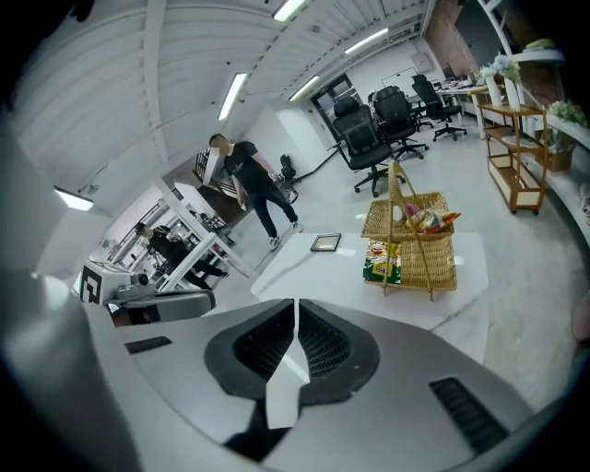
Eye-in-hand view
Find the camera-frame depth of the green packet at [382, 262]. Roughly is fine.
16 inches
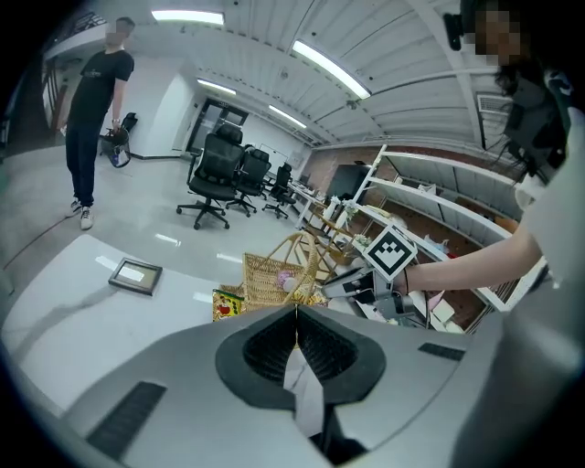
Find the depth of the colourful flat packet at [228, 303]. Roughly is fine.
14 inches
